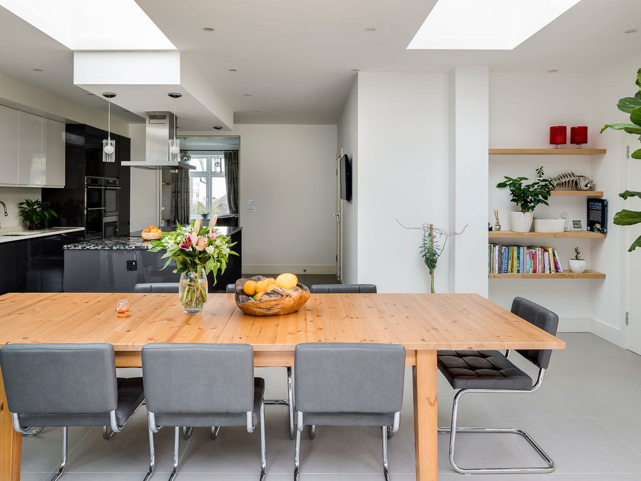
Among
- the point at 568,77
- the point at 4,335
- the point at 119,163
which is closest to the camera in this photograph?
the point at 4,335

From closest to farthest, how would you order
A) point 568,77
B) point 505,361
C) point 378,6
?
point 505,361 → point 378,6 → point 568,77

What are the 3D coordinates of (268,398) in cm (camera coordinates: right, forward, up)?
(-37, 334, -110)

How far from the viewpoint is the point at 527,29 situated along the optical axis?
3.91 metres

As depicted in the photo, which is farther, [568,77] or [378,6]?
[568,77]

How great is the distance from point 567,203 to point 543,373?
126 inches

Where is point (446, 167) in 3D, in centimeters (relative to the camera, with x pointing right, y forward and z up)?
(131, 501, 76)

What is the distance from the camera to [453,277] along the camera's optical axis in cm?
484

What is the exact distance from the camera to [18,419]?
1.99 meters

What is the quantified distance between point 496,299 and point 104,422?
4.21 meters

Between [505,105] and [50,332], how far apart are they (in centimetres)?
458

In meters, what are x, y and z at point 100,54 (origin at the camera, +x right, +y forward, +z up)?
(-1.97, 4.27, 1.66)

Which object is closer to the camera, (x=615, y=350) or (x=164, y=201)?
(x=615, y=350)

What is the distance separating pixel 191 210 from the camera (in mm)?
9235

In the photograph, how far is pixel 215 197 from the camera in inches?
362

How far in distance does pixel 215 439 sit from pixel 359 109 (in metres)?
3.47

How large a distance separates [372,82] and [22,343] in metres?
4.04

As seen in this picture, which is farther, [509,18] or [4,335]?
[509,18]

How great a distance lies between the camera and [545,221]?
15.7 feet

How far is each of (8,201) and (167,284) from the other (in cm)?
394

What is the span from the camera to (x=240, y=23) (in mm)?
3587

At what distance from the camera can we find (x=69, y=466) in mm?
2394

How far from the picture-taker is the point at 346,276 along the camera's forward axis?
20.3 ft
